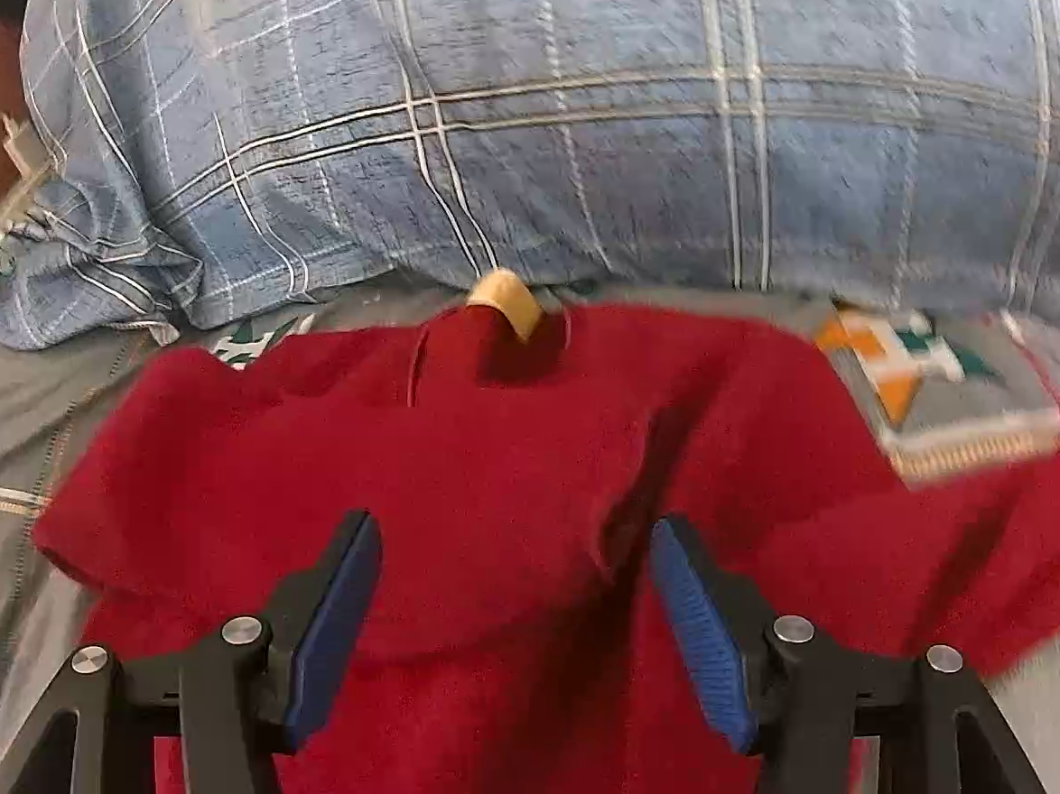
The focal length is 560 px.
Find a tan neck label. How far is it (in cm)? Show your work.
Position in the image: (506, 300)
Edge pixels: (478, 280), (539, 322)
Apparent size = √((539 - 478)² + (322 - 280)²) = 74 px
True size ≈ 3.1 cm
Depth = focal length × true size / apparent size = 560 × 3.1 / 74 = 23.5 cm
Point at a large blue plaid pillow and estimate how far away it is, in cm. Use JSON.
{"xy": [590, 27], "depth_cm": 20.2}
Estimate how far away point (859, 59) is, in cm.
16.5
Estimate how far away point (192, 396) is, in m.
0.230
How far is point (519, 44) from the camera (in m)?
0.216
